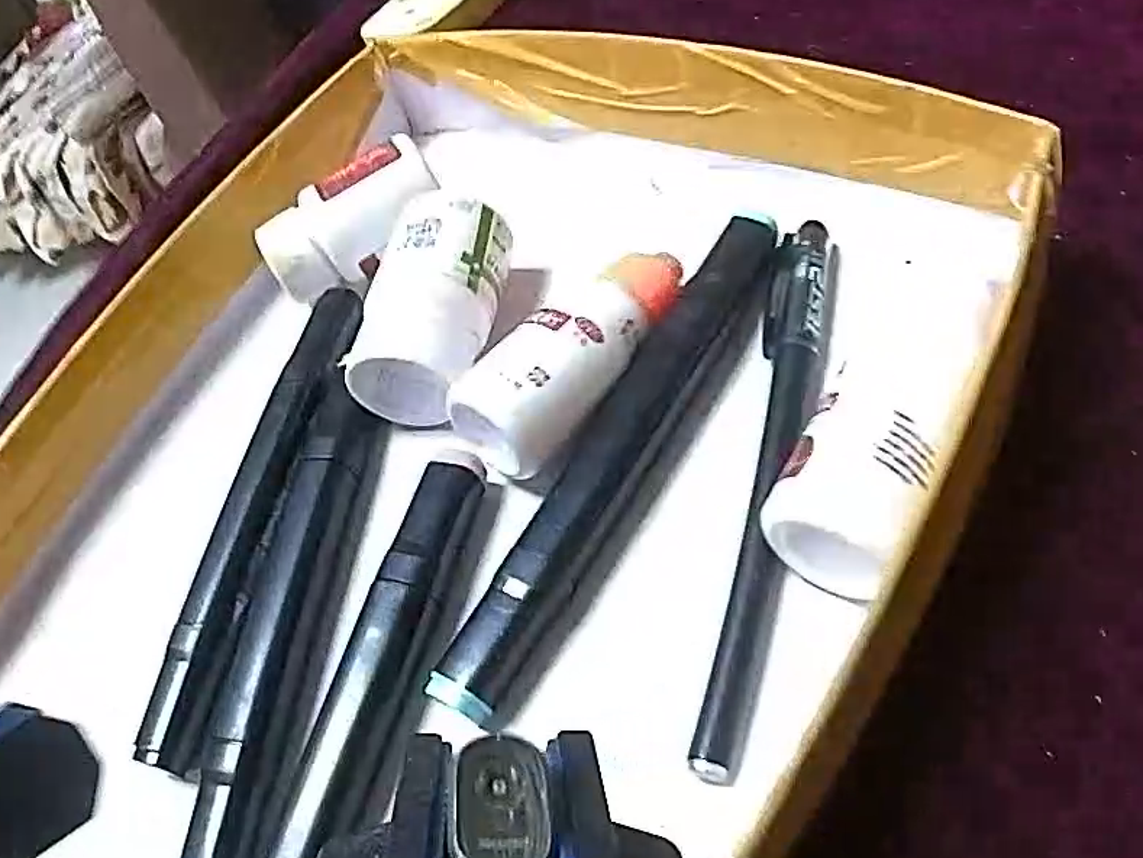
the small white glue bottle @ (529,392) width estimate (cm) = 2.4
